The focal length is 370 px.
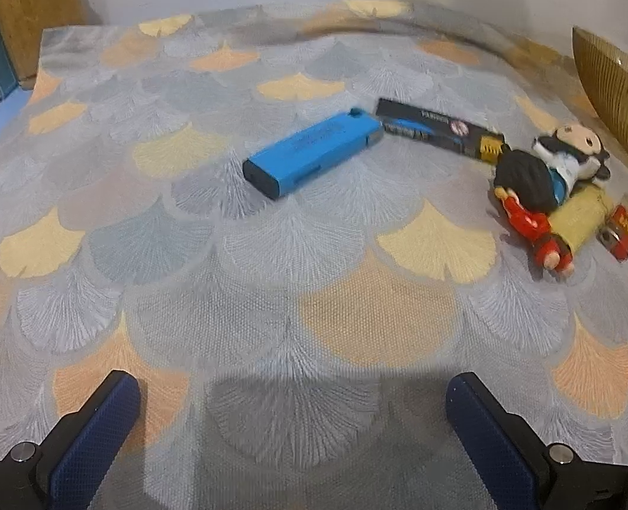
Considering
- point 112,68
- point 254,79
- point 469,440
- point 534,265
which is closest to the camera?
point 469,440

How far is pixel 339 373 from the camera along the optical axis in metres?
0.114

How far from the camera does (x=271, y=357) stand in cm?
11.6

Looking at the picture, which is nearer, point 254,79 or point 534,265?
point 534,265

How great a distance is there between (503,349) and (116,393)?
132 millimetres

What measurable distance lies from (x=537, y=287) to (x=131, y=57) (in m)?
0.348

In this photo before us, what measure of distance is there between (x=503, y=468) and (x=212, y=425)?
3.29 inches

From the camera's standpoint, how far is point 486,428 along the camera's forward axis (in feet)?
0.259

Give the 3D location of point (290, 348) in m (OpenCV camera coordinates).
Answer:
(-0.008, 0.031, 0.118)

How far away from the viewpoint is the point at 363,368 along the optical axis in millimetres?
115

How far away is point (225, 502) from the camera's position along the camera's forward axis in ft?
0.282

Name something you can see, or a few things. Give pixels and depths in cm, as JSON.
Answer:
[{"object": "fan-patterned cloth", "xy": [186, 302], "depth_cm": 12.6}]

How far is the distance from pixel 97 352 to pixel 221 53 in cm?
25.9

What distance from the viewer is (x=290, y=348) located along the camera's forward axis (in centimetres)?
11.8

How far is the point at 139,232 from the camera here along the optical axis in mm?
145

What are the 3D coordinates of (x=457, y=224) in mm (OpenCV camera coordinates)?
(66, -14, 159)

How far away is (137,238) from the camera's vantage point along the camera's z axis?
0.470 feet

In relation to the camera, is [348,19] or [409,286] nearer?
[409,286]
